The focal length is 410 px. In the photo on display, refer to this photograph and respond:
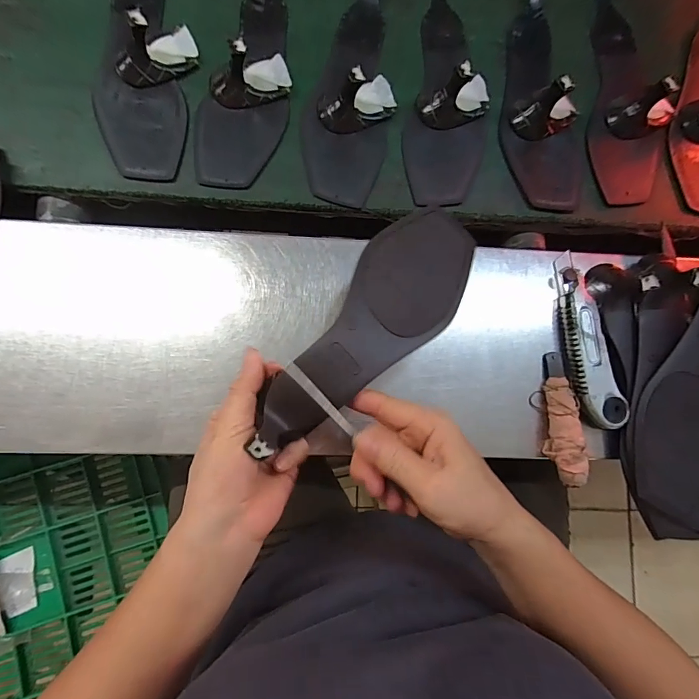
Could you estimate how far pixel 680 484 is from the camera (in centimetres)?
36.2

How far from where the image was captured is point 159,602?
247mm

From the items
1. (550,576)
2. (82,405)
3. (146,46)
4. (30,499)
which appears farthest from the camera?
(30,499)

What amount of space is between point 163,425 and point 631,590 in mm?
1451

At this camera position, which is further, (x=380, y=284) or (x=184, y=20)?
(x=184, y=20)

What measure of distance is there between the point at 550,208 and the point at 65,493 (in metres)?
0.691

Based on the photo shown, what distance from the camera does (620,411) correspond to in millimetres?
366

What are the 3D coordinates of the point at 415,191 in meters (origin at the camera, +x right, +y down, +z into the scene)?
(0.066, -0.159, 0.409)

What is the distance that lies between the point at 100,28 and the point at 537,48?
1.457 feet

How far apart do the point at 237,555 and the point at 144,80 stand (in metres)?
0.432

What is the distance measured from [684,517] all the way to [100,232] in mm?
574

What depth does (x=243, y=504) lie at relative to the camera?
0.853ft

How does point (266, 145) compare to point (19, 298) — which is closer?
point (19, 298)

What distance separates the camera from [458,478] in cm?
25.4

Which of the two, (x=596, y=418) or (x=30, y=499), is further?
(x=30, y=499)

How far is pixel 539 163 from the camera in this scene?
424 mm

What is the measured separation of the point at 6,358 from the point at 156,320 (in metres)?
0.123

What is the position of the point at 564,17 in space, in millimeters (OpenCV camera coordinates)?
(238, -368, 452)

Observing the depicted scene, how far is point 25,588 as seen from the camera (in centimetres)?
52.5

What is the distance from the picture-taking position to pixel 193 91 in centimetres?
40.3

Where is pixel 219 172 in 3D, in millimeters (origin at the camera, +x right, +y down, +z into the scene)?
(-126, -171, 393)

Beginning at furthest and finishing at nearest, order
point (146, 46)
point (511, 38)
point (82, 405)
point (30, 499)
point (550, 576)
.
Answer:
1. point (30, 499)
2. point (511, 38)
3. point (146, 46)
4. point (82, 405)
5. point (550, 576)

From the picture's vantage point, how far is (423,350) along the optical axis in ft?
1.226
